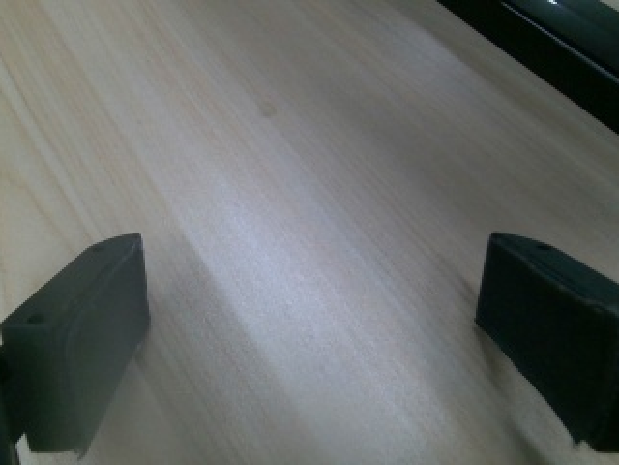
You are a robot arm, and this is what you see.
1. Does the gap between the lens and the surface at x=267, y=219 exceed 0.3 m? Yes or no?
No
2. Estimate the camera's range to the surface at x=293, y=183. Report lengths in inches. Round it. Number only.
5
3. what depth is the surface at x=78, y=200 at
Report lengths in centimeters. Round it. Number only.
12
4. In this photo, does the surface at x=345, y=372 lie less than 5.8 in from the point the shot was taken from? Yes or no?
Yes
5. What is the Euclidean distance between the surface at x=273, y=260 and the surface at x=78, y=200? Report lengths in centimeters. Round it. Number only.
6
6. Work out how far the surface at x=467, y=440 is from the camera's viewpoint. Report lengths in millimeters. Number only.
93
